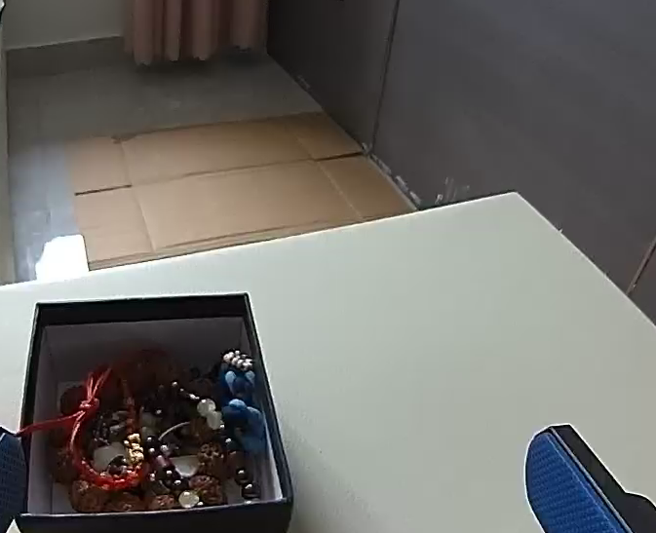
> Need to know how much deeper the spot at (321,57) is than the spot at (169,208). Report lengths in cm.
36.9 centimetres
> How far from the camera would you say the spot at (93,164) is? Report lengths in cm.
127.0 centimetres
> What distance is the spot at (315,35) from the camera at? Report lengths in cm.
154.3 centimetres
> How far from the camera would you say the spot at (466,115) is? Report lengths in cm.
106.7 centimetres
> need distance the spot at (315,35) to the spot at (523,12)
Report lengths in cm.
78.6 centimetres
